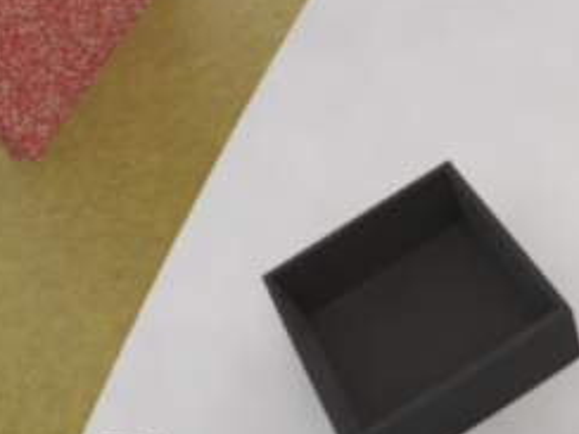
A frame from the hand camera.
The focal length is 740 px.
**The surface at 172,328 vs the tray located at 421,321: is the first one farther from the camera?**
yes

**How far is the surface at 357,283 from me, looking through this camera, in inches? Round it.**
13

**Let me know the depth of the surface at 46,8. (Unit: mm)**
1897

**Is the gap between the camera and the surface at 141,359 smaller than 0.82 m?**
yes

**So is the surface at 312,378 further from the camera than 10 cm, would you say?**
yes

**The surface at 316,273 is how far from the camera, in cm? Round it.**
32

